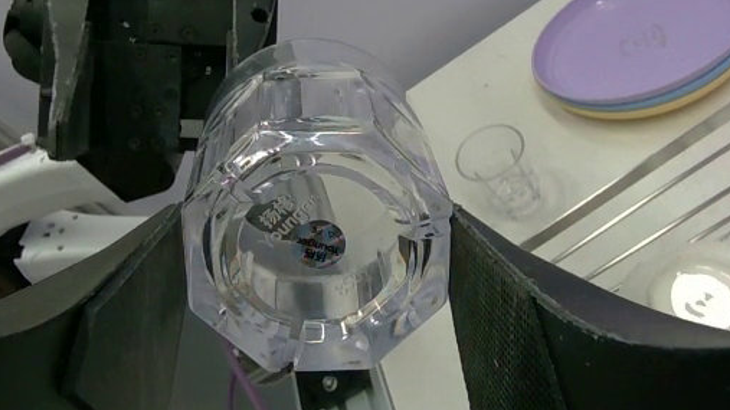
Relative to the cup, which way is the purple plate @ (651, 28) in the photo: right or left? right
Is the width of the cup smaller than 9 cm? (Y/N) Y
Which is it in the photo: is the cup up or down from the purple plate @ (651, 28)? down
